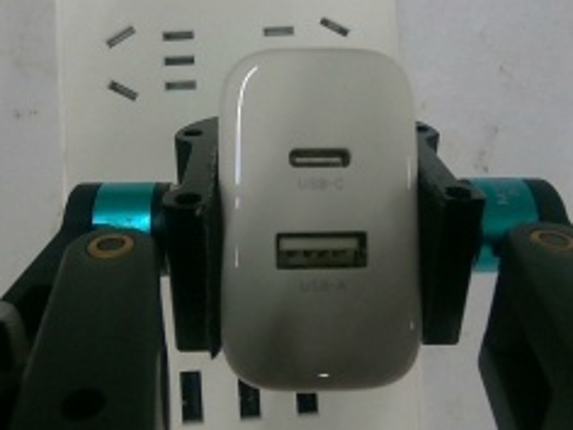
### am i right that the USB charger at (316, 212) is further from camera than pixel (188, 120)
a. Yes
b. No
b. No

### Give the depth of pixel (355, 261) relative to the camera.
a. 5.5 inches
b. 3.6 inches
b. 3.6 inches

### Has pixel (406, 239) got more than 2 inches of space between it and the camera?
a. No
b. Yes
b. Yes

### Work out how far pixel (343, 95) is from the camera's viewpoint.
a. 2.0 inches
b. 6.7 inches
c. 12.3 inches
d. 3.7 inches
d. 3.7 inches

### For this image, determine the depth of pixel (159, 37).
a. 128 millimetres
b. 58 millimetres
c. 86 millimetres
a. 128 millimetres

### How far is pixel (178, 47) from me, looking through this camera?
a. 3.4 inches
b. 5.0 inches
b. 5.0 inches

